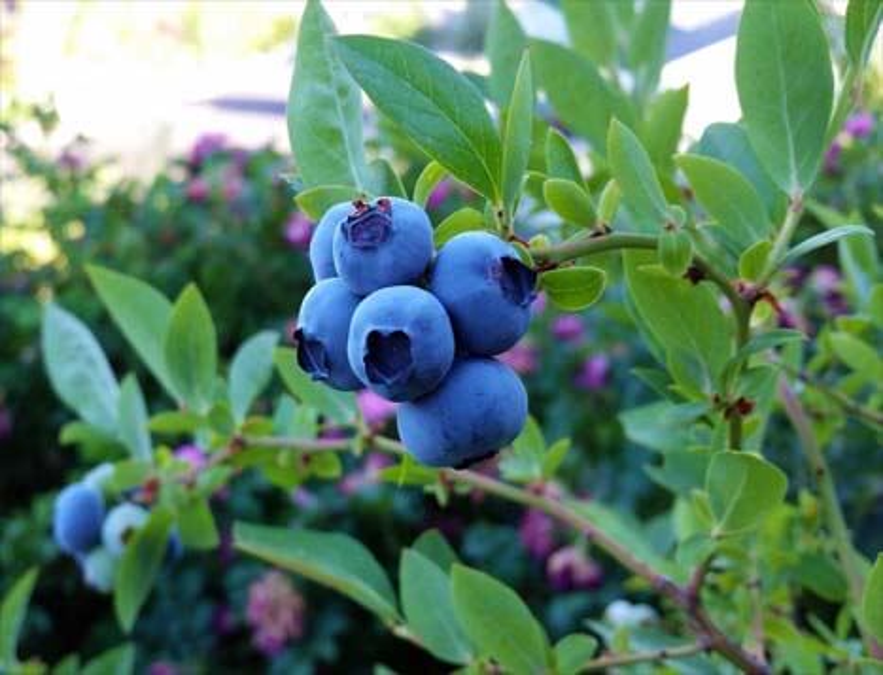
The real width of the cluster of blueberry at column 418, row 326 is roughly 0.028 metres.
The real-world length of the pink flower at column 275, row 613 comes to approximately 0.036 metres.
From one end to the other, the blueberry at column 466, row 415 is roughly 0.017 metres.
Comparing how far the blueberry at column 466, row 415 and the pink flower at column 275, row 613 are from the camera, the nearer is the blueberry.
